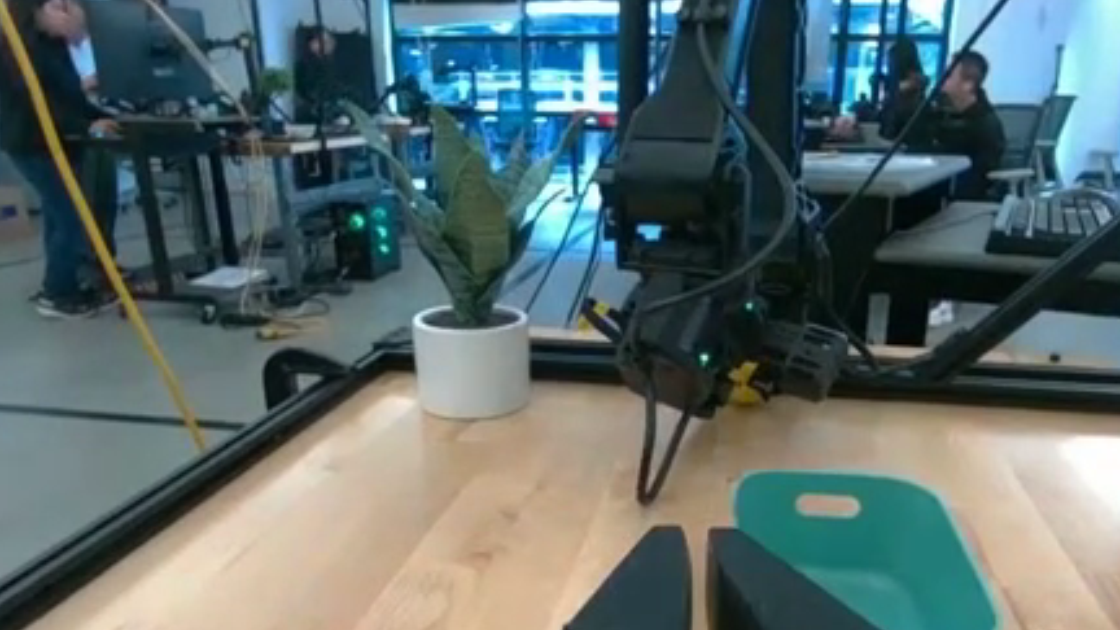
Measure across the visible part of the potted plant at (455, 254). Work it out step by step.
True size ≈ 21.9 cm
Edges: (447, 415), (463, 130)
Size in pixels = √((463 − 447)² + (415 − 130)²) = 285 px
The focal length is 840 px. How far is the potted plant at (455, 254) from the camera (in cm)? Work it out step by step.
Depth = focal length × true size / size in pixels = 840 × 21.9 / 285 = 64.5 cm
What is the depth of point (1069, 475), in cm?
58.6
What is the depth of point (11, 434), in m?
2.745
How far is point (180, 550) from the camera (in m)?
0.478
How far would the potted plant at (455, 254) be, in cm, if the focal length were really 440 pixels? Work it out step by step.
Depth = focal length × true size / size in pixels = 440 × 21.9 / 285 = 33.8 cm
